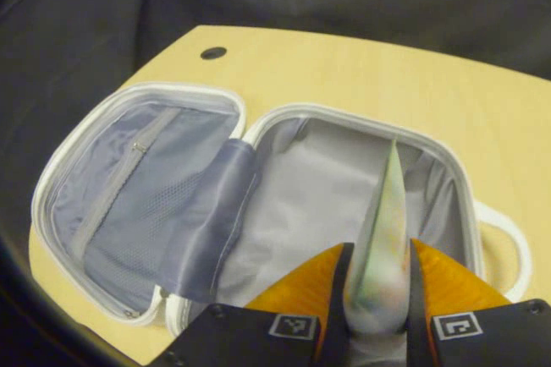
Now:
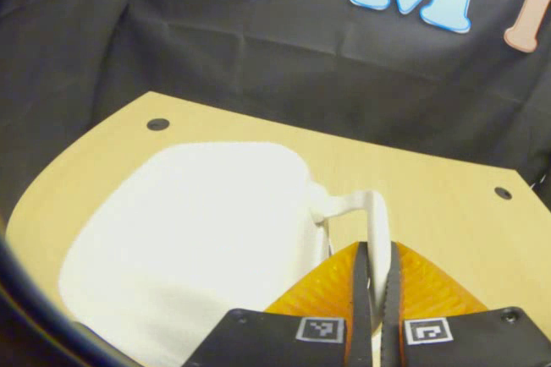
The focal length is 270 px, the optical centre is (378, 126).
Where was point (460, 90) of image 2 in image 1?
[535, 9]
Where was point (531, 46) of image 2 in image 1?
out of view
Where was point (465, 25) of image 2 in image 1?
out of view
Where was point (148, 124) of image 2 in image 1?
[202, 54]
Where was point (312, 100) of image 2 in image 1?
[383, 18]
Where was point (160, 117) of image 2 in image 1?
[215, 45]
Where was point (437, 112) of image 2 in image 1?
[513, 31]
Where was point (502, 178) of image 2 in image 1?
out of view
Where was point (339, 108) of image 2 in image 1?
[413, 26]
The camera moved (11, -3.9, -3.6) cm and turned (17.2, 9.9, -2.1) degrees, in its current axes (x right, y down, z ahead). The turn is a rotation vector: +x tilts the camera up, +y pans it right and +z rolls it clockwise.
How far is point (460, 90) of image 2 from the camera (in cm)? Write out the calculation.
Match in image 1: (535, 9)
Lens distortion: too large to triangulate
Depth by eye: about 97.4 cm
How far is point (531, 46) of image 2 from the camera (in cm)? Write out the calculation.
Match in image 1: out of view, so can't triangulate
Depth by eye: about 90.7 cm
